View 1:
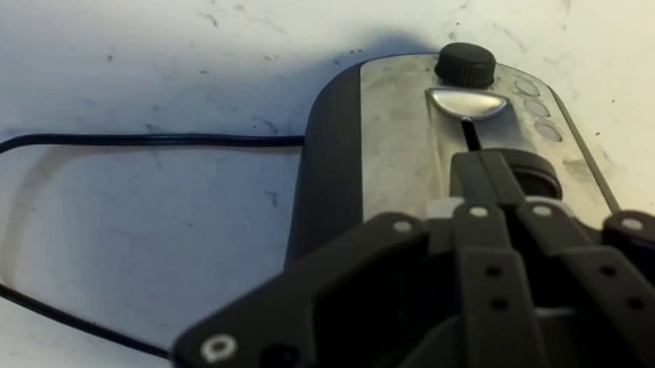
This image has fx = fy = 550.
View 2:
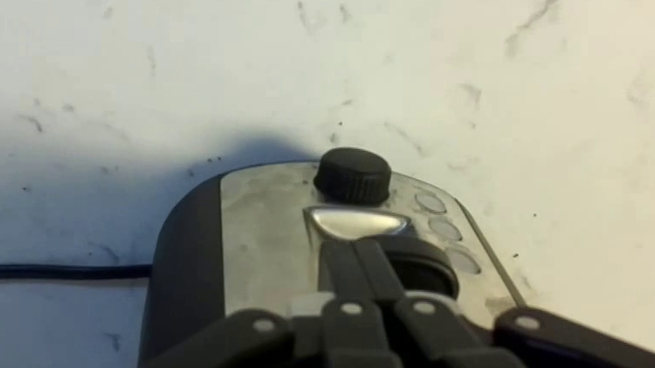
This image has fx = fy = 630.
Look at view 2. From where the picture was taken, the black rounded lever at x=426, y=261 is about 20.0 centimeters away.
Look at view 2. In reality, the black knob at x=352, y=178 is 2.7 centimeters wide.
